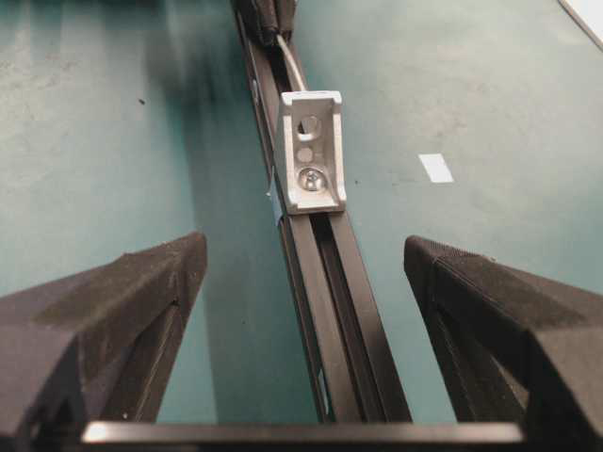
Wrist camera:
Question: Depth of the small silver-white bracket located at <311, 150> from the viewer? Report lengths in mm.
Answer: 200 mm

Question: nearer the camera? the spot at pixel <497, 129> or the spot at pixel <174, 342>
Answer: the spot at pixel <174, 342>

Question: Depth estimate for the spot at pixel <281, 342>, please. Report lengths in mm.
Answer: 201 mm

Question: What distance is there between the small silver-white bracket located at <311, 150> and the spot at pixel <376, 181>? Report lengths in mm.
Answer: 66 mm

